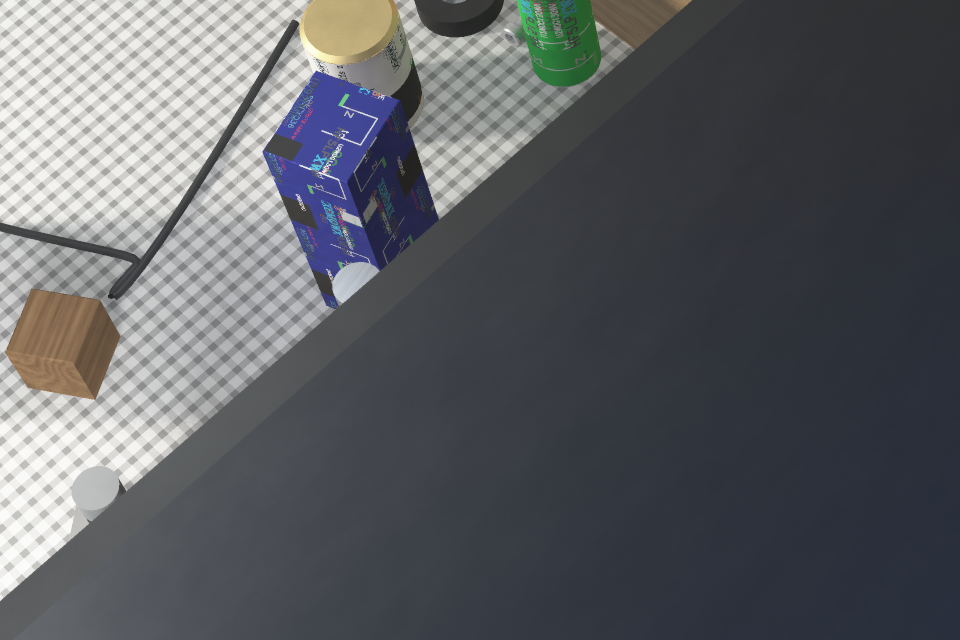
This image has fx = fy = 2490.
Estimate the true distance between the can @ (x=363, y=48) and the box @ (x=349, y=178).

0.20 metres.

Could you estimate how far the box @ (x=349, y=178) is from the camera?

1.63 metres.

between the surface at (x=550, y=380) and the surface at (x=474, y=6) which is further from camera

The surface at (x=474, y=6).

